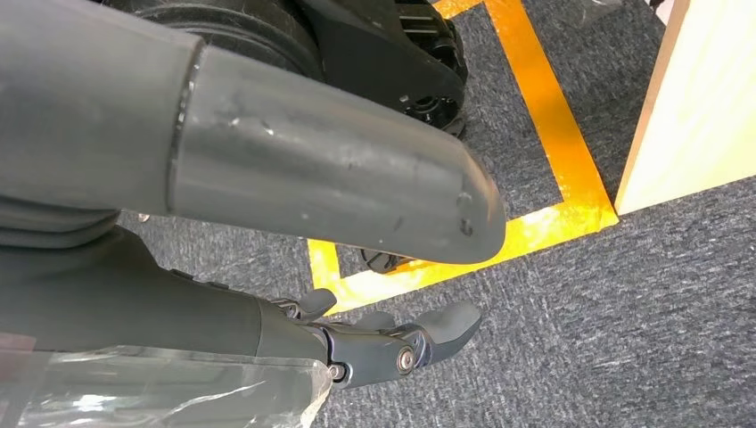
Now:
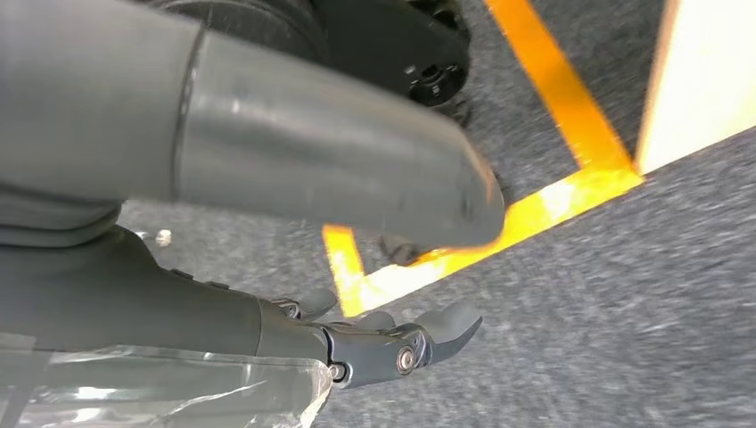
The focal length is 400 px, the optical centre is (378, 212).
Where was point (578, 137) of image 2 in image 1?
[564, 170]
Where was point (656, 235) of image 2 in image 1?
[624, 275]
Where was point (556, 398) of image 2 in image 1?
[510, 419]
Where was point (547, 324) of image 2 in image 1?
[511, 347]
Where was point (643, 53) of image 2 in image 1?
[635, 97]
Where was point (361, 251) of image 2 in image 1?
[340, 253]
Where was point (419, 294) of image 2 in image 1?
[392, 302]
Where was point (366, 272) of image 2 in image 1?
[343, 274]
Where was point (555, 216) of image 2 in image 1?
[532, 243]
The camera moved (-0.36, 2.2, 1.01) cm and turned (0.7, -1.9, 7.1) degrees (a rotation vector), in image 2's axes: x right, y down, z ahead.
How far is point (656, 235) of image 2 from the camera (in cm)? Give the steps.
In image 1: (624, 275)
Lens distortion: small
Corrected for the turn = (624, 275) rotated by (-0.7, 1.9, -7.1) degrees = (649, 249)
Parallax in y = 249 - 235 = 14 px
Pixels from centre = 249 - 212 = 37 px
Depth = (focal length * move down - pixels from centre * move ahead) / parallax = (400 * 2.2 - 37 * 1.01) / 14 = (880 - 37.37) / 14 = 842.63 / 14 = 60.2 cm
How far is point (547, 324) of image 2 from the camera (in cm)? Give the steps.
In image 1: (511, 347)
Lens distortion: small
Corrected for the turn = (511, 347) rotated by (-0.7, 1.9, -7.1) degrees = (543, 336)
Parallax in y = 336 - 324 = 12 px
Pixels from centre = 336 - 212 = 124 px
Depth = (focal length * move down - pixels from centre * move ahead) / parallax = (400 * 2.2 - 124 * 1.01) / 12 = (880 - 125.24) / 12 = 754.76 / 12 = 62.9 cm
